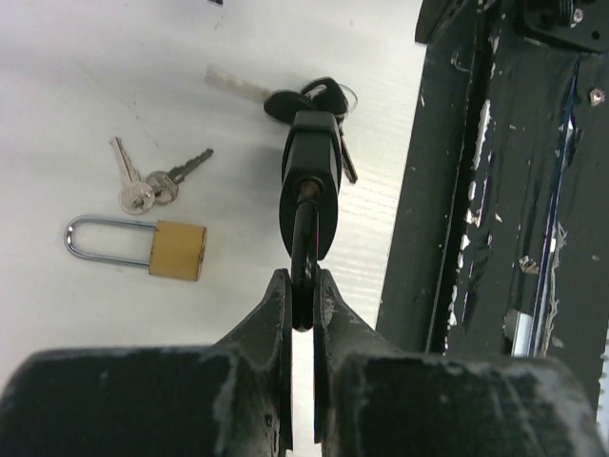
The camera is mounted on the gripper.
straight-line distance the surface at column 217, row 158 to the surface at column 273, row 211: 4.5 centimeters.
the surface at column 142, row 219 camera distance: 20.7 centimeters.
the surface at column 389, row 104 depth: 23.4 centimeters.
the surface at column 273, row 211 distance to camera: 21.9 centimeters.
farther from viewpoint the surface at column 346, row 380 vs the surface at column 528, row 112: The surface at column 528, row 112.
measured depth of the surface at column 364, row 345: 7.7 centimeters.
